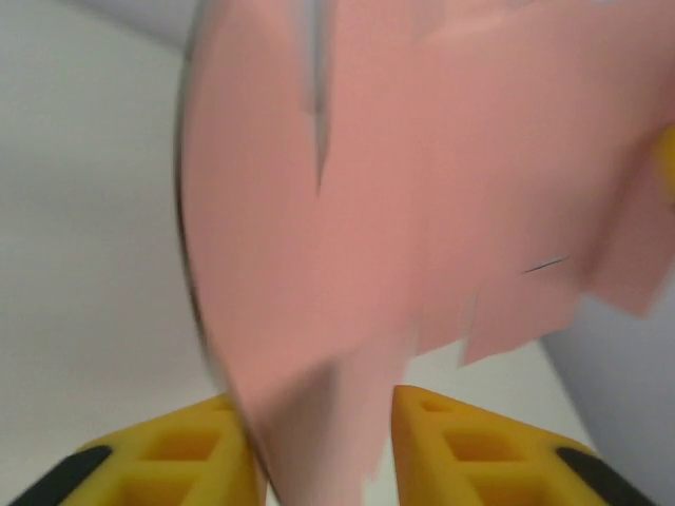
Estimate the camera's range to the surface at <428, 357>. (in m)
Answer:
0.460 m.
Along the viewing direction, how far away is the surface at <84, 338>? (in m)
Answer:
0.257 m.
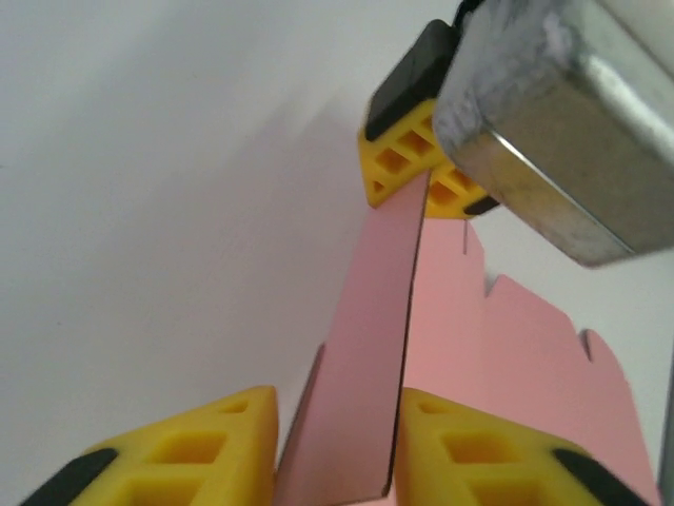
Estimate the camera's range to the surface at <236, 328>. (in m)
Answer:
0.289 m.
Along the viewing direction, how far away is the surface at <551, 269>? (in m)
Answer:
0.363 m.
